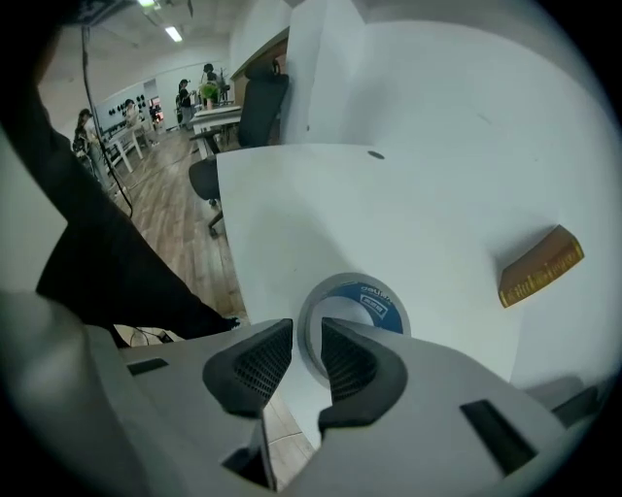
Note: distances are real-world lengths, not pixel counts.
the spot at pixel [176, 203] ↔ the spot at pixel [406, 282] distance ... 193.6 cm
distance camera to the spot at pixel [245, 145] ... 86.1 cm
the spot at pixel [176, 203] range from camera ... 120.3 cm
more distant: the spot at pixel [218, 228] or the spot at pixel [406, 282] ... The spot at pixel [218, 228]
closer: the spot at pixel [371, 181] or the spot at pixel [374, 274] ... The spot at pixel [374, 274]
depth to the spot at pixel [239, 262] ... 17.3 cm
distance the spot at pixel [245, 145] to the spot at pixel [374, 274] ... 114.6 cm
